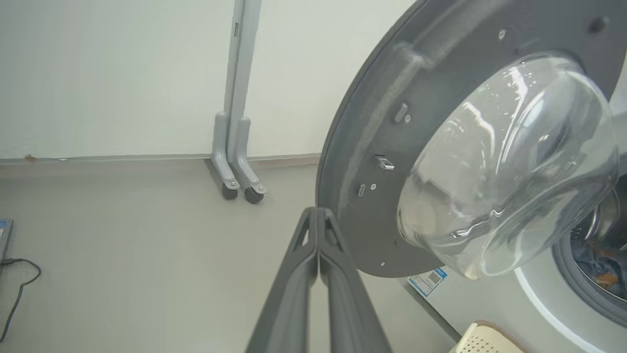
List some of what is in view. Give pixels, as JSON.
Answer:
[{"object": "cable", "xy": [20, 285]}]

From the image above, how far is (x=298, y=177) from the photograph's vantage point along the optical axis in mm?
775

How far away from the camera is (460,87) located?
129 millimetres
